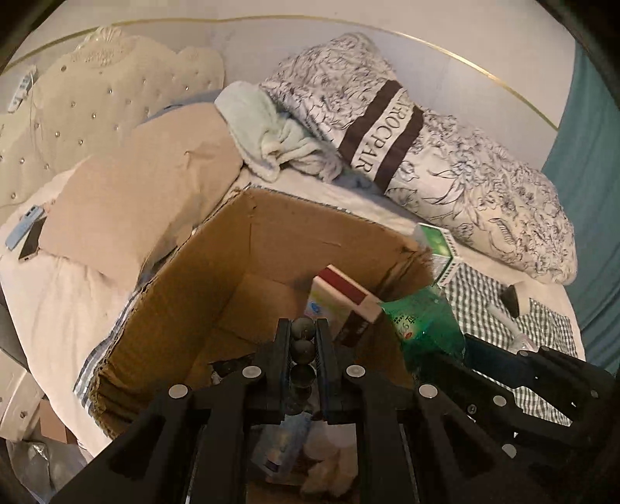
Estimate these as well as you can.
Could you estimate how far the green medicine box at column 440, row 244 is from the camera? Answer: 0.367 metres
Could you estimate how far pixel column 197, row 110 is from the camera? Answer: 0.488 metres
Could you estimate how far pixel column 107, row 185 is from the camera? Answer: 0.284 metres
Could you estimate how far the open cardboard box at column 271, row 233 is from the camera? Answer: 0.287 metres
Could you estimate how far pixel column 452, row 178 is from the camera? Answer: 0.417 metres
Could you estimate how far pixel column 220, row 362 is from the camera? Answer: 0.232 metres
